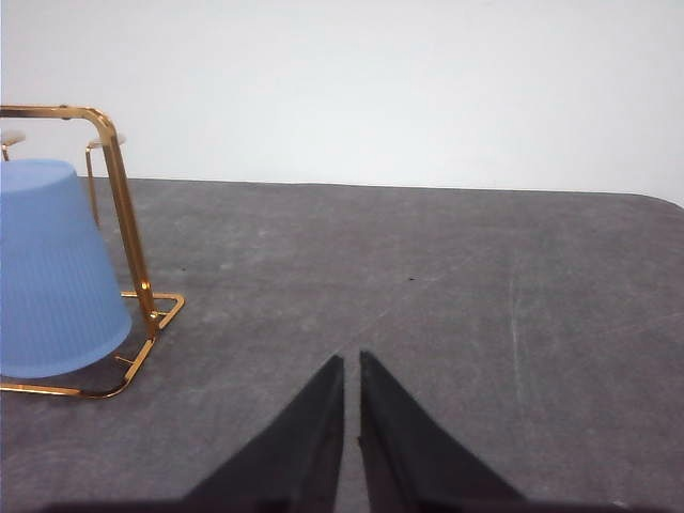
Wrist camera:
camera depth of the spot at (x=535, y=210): 64.1 centimeters.
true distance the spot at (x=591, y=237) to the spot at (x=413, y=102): 29.3 centimeters.
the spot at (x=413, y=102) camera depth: 67.1 centimeters.
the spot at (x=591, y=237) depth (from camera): 55.7 centimeters.
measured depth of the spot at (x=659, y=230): 58.0 centimeters.
